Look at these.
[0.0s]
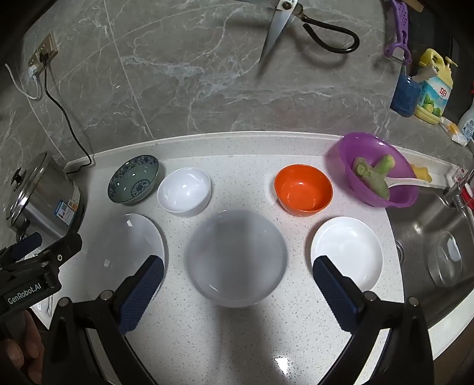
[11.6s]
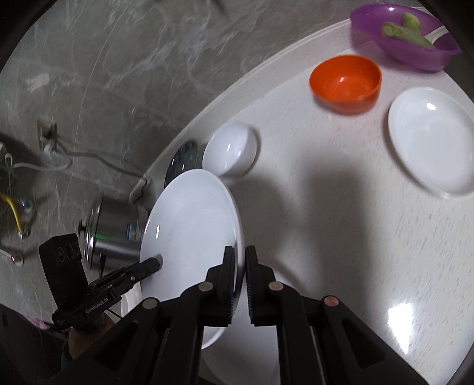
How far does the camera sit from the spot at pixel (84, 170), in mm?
474
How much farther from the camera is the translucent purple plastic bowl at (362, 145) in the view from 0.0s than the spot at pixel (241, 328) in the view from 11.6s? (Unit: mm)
117
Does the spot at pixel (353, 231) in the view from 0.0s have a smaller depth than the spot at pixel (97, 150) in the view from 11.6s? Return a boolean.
True
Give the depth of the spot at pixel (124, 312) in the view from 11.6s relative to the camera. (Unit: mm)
466
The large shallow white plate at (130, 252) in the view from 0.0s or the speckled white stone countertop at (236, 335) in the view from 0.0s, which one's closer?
speckled white stone countertop
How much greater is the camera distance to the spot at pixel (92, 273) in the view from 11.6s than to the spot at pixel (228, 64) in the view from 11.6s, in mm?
181
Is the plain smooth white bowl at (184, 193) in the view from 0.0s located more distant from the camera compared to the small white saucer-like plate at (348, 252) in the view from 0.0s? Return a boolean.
True
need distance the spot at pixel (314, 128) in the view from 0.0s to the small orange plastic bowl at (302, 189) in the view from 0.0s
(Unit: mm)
147
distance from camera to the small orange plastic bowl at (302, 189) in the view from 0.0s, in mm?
343
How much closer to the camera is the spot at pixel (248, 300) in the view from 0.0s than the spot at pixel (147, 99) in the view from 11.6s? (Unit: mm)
67
